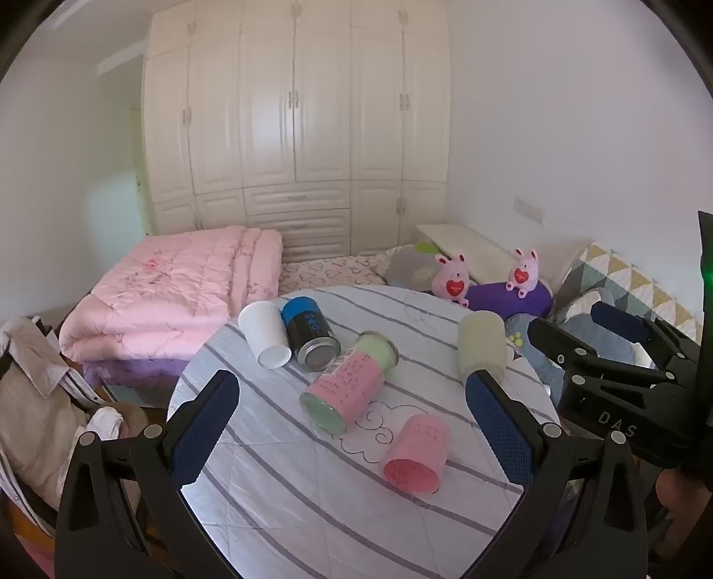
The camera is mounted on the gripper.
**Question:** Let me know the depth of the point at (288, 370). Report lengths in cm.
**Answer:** ~38.4 centimetres

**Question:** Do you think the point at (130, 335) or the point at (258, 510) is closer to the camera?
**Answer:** the point at (258, 510)

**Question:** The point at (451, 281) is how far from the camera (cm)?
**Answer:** ~75.7 centimetres

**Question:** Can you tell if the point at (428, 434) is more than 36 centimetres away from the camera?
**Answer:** no

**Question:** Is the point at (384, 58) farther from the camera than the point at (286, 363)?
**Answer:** yes

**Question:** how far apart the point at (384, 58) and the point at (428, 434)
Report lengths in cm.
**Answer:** ~222.1 centimetres

